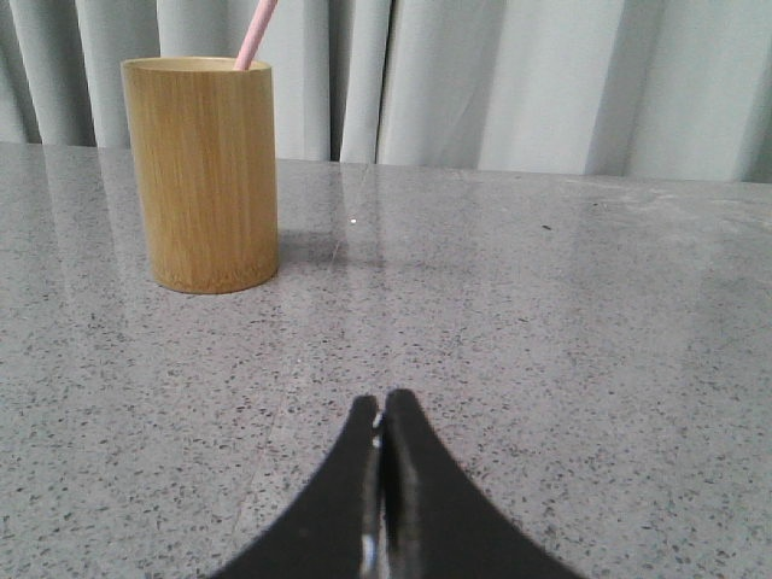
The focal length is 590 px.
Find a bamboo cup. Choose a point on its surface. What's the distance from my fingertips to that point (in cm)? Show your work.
Where the fingertips would meet: at (397, 438), depth ≈ 11.7 cm
Bamboo cup: at (199, 113), depth ≈ 31.4 cm
Forward = object depth - fingertip depth = 31.4 - 11.7 = 19.7 cm
Right of the fingertips ≈ -9.9 cm
Down from the fingertips ≈ -11.7 cm
Total distance = sqrt(forward^2 + right^2 + down^2) = sqrt(19.7^2 + (-9.9)^2 + (-11.7)^2) = 25.0 cm
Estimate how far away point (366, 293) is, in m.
0.370
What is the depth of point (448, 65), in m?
0.653
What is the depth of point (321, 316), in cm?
34.1
